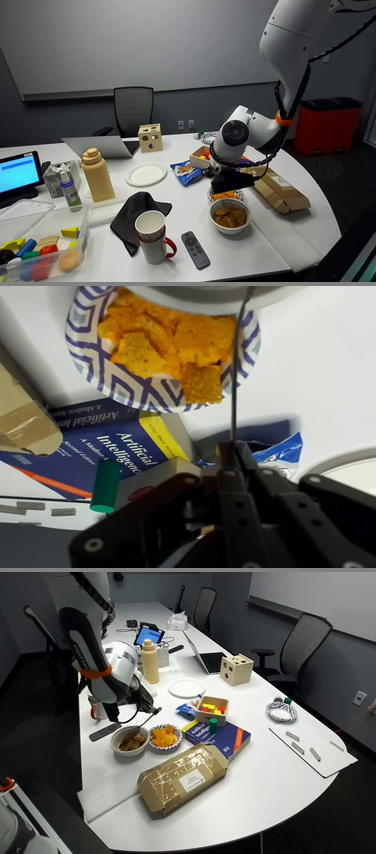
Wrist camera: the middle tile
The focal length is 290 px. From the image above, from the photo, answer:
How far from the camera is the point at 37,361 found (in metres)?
0.281

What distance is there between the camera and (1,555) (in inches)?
55.45

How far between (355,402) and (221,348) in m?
0.196

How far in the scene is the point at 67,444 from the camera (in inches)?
13.19

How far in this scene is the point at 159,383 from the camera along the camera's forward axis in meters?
0.279

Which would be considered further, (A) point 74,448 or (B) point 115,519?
(A) point 74,448

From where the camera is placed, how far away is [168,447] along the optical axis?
340 mm

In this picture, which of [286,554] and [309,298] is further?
[309,298]

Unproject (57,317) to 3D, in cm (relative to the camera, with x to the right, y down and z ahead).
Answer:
(-11.0, -9.2, 23.9)

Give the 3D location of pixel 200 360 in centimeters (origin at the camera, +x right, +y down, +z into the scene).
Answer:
(1.1, -5.9, 25.4)

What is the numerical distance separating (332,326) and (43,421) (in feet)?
0.924

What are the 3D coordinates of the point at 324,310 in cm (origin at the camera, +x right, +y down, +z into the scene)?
(11.0, -9.4, 23.7)

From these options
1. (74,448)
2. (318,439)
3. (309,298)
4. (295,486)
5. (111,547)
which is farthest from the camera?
(318,439)

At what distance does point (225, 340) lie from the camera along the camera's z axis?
0.234 meters

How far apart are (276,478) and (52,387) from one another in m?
0.275

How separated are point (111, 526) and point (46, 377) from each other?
25.7 cm

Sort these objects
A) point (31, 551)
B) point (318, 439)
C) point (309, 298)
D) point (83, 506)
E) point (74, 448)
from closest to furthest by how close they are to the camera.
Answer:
point (309, 298) → point (74, 448) → point (318, 439) → point (83, 506) → point (31, 551)

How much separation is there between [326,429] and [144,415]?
24.3 centimetres

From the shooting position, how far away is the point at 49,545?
4.627ft

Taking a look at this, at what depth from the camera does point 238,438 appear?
1.289 feet

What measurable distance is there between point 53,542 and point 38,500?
972mm

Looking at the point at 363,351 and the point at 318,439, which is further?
the point at 318,439

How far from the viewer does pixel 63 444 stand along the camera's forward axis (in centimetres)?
33.5
